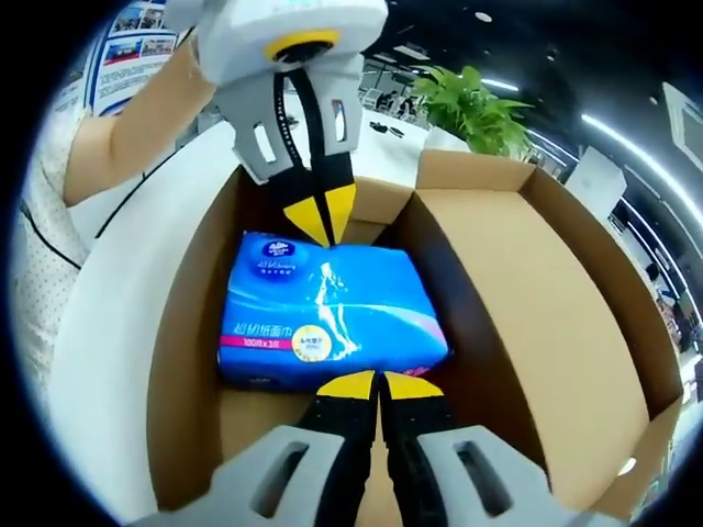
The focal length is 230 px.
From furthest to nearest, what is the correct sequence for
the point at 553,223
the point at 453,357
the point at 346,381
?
the point at 553,223 > the point at 453,357 > the point at 346,381

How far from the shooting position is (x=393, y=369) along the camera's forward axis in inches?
4.66

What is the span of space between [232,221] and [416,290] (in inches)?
5.48

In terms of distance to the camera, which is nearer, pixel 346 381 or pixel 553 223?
pixel 346 381

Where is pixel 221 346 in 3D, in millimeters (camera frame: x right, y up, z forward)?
(-76, -40, 95)

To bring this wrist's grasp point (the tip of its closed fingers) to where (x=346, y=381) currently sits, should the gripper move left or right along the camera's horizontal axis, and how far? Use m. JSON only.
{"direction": "left", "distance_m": 0.022}

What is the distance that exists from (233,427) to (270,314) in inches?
3.24

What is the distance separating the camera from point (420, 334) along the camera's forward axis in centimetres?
12.9

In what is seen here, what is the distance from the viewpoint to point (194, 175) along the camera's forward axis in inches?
10.11

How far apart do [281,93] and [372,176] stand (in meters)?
0.353

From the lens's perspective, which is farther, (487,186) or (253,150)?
(487,186)

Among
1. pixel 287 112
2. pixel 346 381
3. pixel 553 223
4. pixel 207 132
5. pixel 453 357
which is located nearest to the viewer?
pixel 346 381

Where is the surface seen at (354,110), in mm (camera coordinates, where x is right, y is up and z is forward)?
(-10, 91, 111)

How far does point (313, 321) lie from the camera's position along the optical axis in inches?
4.52

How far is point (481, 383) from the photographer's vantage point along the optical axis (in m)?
0.107

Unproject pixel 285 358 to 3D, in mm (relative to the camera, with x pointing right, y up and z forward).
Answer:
(-41, -44, 100)

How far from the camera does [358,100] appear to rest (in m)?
0.107

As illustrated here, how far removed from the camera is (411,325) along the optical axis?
0.430ft

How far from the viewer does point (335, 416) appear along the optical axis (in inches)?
2.56

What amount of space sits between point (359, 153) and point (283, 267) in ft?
1.558

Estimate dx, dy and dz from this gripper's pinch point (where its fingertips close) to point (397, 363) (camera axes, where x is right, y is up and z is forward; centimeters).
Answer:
(0.3, 0.3, -1.0)

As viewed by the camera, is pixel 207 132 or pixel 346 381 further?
pixel 207 132

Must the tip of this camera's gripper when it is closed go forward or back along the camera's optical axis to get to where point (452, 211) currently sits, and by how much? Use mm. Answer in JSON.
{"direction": "forward", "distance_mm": 49}

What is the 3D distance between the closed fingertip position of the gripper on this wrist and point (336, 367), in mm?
36

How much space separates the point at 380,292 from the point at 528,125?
218.39 inches

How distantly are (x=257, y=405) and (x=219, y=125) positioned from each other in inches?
25.47

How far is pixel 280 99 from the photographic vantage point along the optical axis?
93 millimetres
